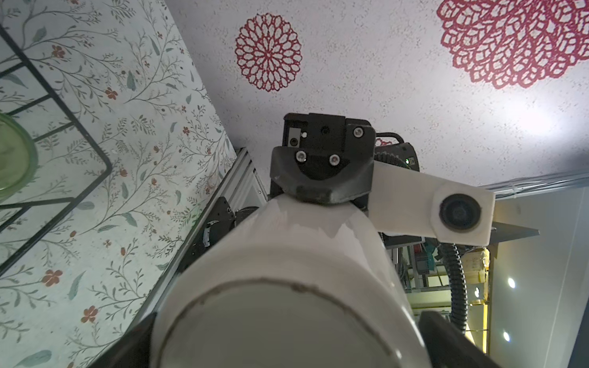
Query: The point at (561, 155) — depth, in meters?
Result: 0.671 m.
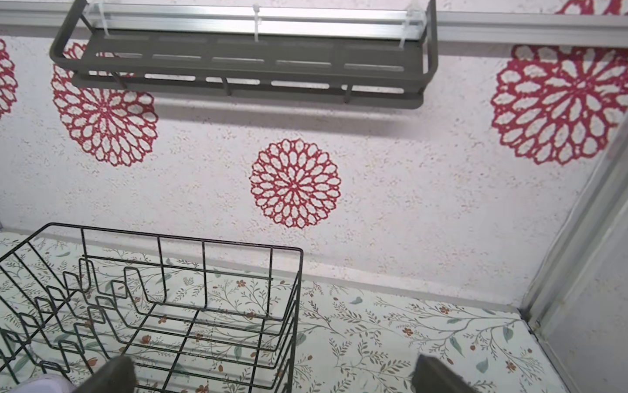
Query: The point at (173, 84) — depth, in meters?
Result: 0.378 m.
